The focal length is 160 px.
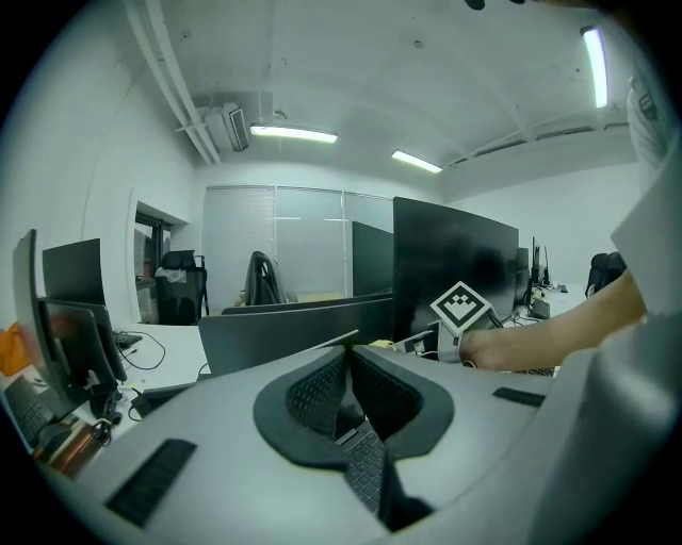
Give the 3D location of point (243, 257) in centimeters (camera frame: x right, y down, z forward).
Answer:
(-157.7, -19.0, 231.2)

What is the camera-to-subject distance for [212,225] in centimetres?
209.4

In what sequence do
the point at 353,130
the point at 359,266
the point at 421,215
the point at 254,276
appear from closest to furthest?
1. the point at 421,215
2. the point at 359,266
3. the point at 254,276
4. the point at 353,130

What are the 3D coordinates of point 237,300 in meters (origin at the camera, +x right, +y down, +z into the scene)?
(-1.718, 0.516, 2.315)

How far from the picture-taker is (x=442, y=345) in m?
0.176

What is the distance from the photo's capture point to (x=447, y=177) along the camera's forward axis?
11.580ft

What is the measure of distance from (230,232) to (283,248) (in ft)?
2.960

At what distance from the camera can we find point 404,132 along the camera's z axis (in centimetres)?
257.0

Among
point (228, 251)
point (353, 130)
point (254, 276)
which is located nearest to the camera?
point (254, 276)

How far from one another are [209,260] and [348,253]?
237.2cm

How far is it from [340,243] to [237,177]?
2.121 metres

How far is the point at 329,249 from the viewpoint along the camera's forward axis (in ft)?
9.209

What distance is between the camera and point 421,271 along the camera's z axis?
29.6 cm

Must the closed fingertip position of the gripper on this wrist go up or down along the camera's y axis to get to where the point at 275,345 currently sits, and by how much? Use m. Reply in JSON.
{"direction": "down", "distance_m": 0.108}

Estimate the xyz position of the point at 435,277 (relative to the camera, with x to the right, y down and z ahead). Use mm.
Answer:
(192, 17, 308)

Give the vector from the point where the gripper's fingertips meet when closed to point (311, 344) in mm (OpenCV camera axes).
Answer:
(-76, 110, 215)

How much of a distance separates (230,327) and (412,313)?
371mm

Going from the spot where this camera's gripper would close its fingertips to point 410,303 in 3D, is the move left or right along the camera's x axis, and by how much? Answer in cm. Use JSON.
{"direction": "right", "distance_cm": 12.4}

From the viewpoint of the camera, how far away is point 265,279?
103.8 centimetres

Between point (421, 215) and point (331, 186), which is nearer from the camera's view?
point (421, 215)

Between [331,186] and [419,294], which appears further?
[331,186]

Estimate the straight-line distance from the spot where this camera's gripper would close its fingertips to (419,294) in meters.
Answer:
0.238

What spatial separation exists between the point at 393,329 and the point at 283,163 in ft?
10.194

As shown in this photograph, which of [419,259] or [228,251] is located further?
[228,251]

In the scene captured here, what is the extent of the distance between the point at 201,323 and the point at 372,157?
3815 mm

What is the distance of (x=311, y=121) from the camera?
2322 mm

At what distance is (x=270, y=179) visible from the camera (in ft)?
7.757
